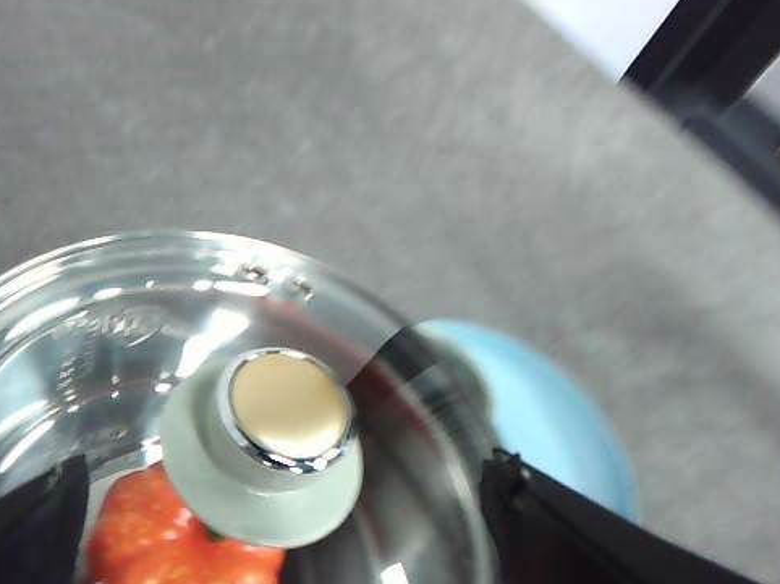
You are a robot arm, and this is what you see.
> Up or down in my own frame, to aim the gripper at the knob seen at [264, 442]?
Down.
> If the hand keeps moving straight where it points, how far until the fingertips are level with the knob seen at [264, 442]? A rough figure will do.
0.08 m.
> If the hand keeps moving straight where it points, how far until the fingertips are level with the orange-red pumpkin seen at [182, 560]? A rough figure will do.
0.11 m.
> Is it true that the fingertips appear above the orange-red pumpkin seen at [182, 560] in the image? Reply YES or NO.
YES.
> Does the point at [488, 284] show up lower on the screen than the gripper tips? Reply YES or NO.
NO.
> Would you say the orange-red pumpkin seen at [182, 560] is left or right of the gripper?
Left.
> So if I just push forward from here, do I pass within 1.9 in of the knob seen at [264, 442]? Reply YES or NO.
YES.
